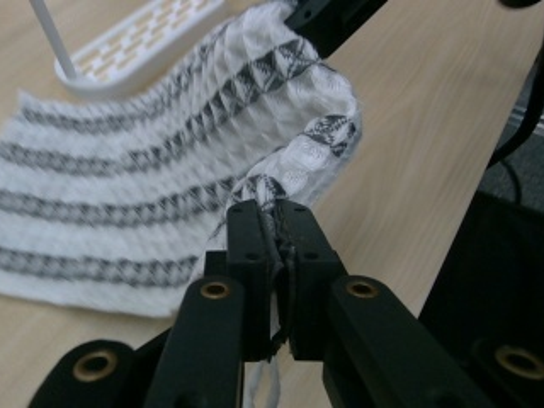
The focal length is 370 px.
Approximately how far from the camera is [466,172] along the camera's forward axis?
0.845ft

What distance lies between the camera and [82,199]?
0.741ft

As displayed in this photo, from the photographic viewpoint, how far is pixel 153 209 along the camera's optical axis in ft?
0.722

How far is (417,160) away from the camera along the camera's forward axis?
0.854 feet

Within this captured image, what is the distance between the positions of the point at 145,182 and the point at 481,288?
11.51 inches

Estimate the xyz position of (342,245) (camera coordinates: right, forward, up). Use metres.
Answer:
(0.041, 0.223, -0.025)

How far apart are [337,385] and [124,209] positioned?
0.613ft

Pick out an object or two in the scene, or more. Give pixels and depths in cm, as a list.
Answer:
- cloth (131, 179): 23.2 cm
- rack (131, 43): 29.4 cm

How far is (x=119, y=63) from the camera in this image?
0.280 m

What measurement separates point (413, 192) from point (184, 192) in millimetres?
146

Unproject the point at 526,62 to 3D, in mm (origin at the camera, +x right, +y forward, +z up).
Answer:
(206, 321, 116)

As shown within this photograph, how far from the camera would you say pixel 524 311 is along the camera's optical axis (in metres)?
0.325

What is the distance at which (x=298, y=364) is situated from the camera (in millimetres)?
187

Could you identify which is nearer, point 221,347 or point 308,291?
point 221,347

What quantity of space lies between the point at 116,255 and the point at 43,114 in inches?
5.45

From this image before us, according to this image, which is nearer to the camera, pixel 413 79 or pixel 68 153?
pixel 68 153

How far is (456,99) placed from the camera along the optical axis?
29.4cm

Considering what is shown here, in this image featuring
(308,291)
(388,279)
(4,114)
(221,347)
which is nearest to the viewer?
(221,347)
